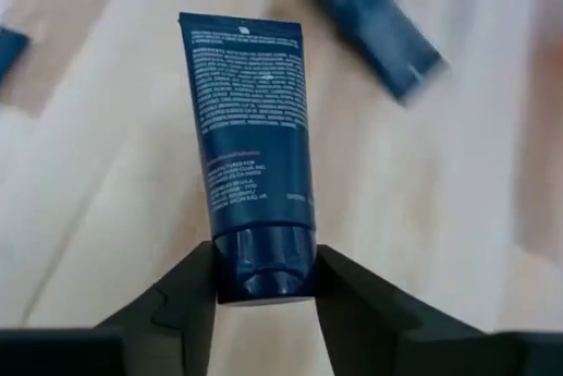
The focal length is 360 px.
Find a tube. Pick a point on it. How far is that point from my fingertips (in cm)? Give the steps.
Where the fingertips would meet: pixel (266, 258), depth ≈ 10.9 cm
Tube: pixel (245, 60), depth ≈ 9.9 cm
Ahead = object depth − fingertip depth = 9.9 − 10.9 = -1.0 cm
Right of the fingertips ≈ -0.7 cm
Down from the fingertips ≈ -5.7 cm
Straight-line distance = √(ahead² + right² + down²) = √((-1.0)² + (-0.7)² + (-5.7)²) = 5.8 cm
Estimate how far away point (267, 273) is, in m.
0.088
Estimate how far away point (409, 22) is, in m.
0.212
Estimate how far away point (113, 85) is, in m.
0.192
